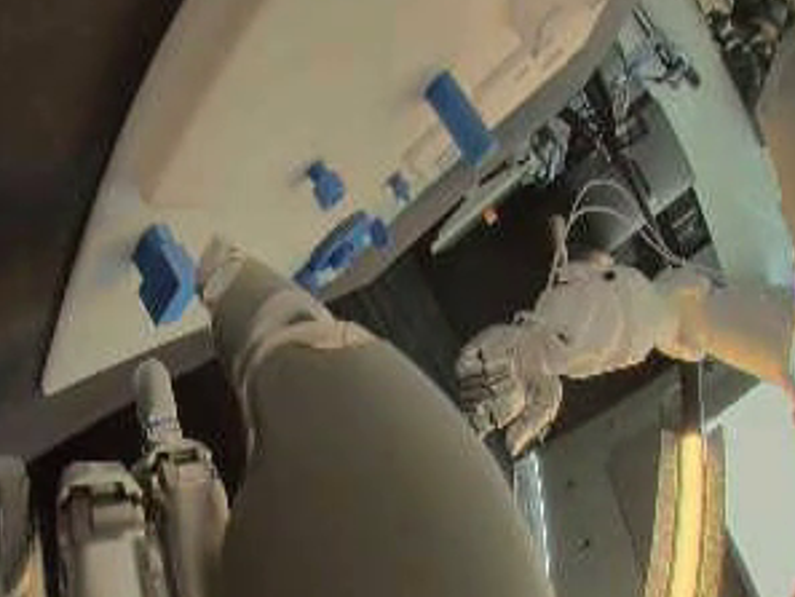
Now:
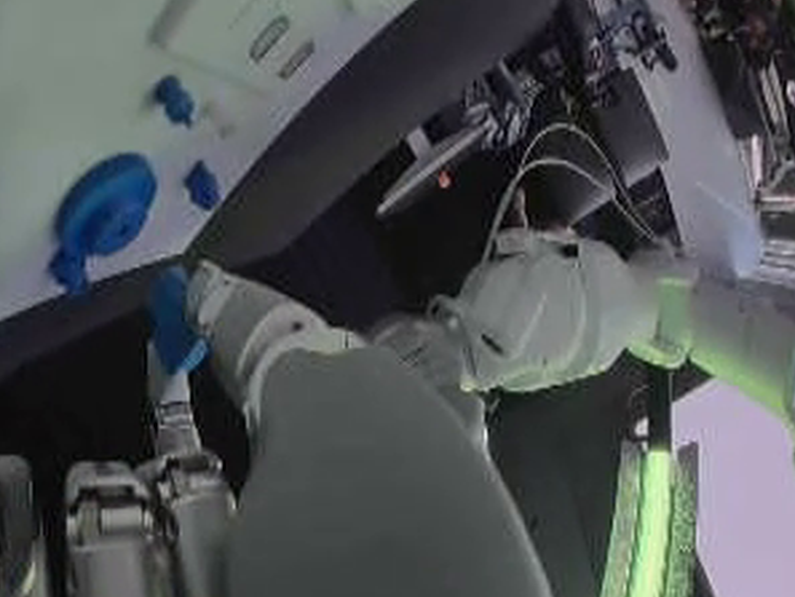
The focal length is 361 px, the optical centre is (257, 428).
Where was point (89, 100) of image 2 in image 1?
[372, 180]
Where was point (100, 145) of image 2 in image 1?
[357, 203]
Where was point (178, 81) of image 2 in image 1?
[402, 174]
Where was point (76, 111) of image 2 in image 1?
[365, 184]
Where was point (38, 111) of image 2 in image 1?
[359, 182]
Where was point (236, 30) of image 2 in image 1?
[436, 151]
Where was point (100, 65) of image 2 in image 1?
[386, 164]
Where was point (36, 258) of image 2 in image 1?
[294, 266]
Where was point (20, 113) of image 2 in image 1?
[355, 182]
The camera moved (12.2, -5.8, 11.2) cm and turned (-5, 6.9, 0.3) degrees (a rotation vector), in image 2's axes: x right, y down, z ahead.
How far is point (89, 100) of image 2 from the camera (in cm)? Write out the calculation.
In image 1: (372, 180)
Lens distortion: too large to triangulate
Depth ≈ 11.3 cm
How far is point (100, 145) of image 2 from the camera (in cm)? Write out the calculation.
In image 1: (357, 203)
Lens distortion: too large to triangulate
Depth ≈ 14.1 cm
